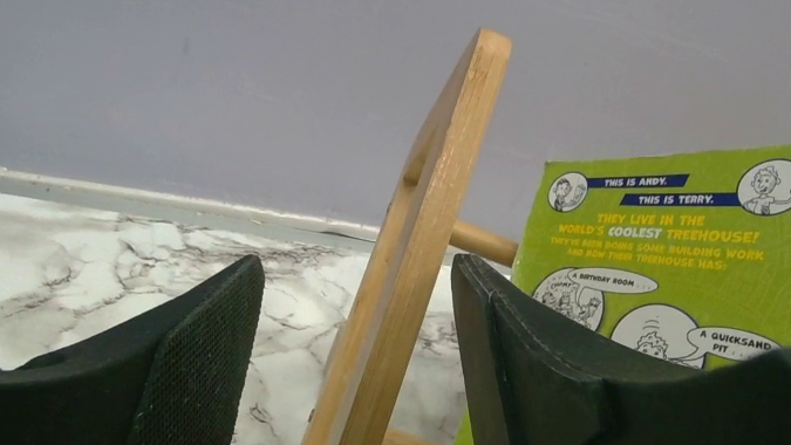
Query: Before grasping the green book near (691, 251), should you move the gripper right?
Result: Yes
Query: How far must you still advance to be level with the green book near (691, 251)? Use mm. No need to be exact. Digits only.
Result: 32
